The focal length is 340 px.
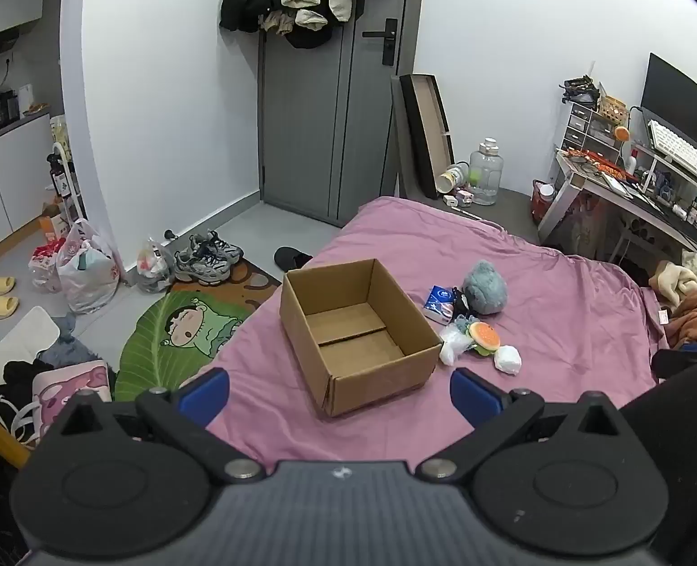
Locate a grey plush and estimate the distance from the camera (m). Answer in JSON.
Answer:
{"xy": [484, 287], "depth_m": 0.568}

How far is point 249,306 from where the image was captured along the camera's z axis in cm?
122.6

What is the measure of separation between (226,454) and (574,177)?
3.093 feet

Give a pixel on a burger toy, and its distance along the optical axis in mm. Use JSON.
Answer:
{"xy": [483, 337], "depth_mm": 509}

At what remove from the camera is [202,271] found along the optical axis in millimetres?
1259

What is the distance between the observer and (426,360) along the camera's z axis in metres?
0.42

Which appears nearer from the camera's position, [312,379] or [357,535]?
[357,535]

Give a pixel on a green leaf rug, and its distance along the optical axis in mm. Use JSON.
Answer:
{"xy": [179, 337], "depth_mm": 1070}

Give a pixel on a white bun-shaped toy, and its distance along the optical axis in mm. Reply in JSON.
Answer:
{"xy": [508, 359], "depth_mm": 480}

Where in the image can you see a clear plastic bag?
[454, 344]

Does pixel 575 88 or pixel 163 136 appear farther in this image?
pixel 163 136

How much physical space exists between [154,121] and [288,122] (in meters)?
0.70

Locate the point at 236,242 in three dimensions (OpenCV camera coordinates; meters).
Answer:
(-0.543, -0.199, 1.566)

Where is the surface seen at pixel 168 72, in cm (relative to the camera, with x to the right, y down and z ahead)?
(-71.2, -84.9, 100.7)

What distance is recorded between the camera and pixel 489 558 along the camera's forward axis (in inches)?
1.35

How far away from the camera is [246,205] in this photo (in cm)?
180.8

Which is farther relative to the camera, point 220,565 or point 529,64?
point 529,64

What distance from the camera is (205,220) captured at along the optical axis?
1554mm

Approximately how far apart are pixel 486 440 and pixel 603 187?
3.053 feet

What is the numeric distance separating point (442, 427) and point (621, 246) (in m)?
1.08

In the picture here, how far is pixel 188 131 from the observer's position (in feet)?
4.10

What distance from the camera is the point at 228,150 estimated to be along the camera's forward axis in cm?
152.9

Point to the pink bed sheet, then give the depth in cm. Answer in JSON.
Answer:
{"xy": [548, 305], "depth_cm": 62.7}
